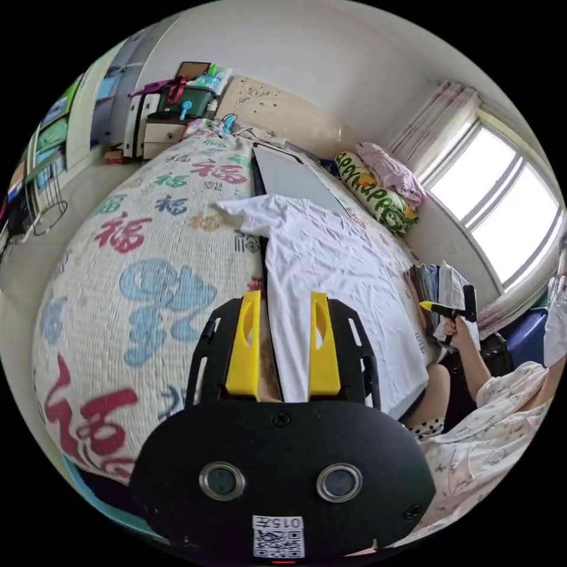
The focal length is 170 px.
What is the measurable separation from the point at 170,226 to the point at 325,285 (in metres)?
0.349

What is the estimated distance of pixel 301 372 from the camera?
23.0 centimetres

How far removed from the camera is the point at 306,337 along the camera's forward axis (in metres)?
0.267

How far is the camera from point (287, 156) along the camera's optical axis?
1061 mm

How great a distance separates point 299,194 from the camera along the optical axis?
1.988 ft

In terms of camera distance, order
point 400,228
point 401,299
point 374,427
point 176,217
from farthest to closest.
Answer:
point 400,228, point 401,299, point 176,217, point 374,427

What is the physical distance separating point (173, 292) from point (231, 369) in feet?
0.695

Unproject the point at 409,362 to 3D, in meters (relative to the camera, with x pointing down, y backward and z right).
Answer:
(0.203, -0.359, 0.350)

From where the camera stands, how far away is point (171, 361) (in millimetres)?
169

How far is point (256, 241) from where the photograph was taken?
35.3 centimetres

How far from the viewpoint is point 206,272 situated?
26.3 cm

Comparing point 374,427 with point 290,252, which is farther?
point 290,252

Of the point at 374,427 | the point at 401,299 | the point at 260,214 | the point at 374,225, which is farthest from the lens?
the point at 374,225

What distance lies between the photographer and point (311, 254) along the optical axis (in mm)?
398

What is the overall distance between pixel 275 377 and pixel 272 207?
42.6 centimetres

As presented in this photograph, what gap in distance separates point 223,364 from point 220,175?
62.4cm

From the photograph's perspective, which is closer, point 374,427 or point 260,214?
point 374,427

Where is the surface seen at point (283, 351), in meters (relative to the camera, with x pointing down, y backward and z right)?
(0.092, -0.238, -0.002)

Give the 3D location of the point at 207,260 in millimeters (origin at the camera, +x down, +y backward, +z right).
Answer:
(-51, -275, -138)

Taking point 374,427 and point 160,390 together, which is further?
point 160,390

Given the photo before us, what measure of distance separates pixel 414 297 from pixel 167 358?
36.28 inches

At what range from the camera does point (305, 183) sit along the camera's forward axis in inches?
28.99

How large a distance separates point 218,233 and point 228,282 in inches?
4.69
